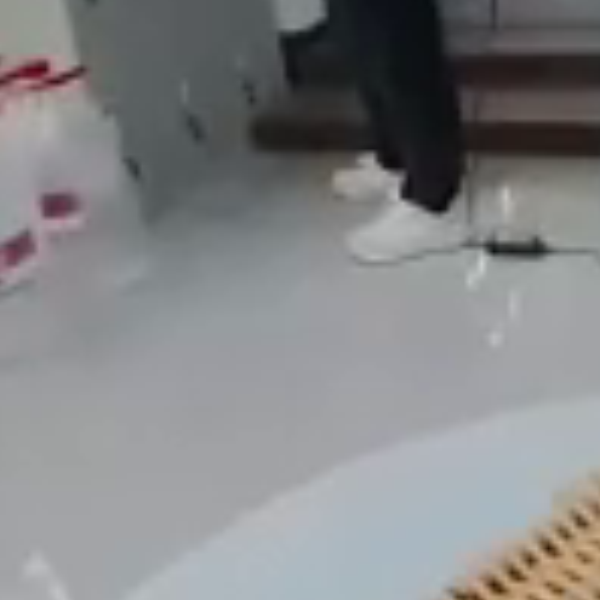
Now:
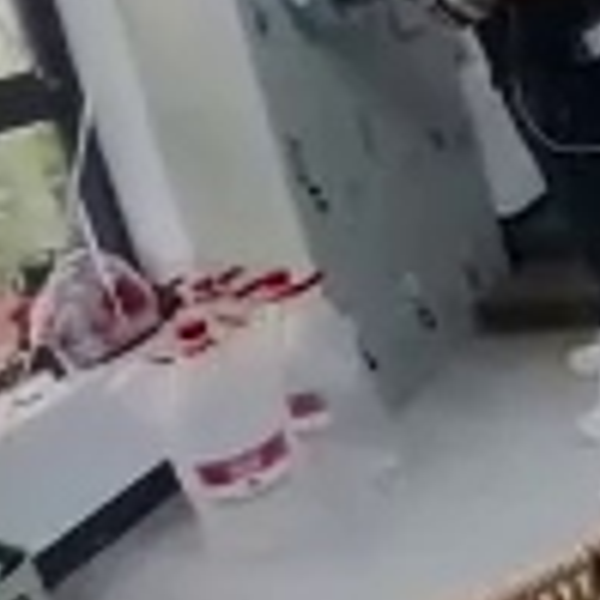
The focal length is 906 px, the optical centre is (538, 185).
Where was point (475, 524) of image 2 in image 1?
[234, 347]
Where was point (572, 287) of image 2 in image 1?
[344, 112]
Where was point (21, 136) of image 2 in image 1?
out of view
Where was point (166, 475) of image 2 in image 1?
out of view
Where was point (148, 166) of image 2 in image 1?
out of view
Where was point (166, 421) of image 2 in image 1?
out of view
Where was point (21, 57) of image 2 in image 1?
out of view
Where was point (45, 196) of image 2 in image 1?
out of view
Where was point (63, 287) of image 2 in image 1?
out of view
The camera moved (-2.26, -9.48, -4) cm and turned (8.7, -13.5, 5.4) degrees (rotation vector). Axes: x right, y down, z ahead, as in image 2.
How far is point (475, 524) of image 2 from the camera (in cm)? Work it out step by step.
Match in image 1: (234, 347)
Lens distortion: too large to triangulate
Estimated depth ≈ 187.7 cm
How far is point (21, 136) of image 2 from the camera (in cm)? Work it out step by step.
Match in image 1: out of view, so can't triangulate
Estimated depth ≈ 232.2 cm
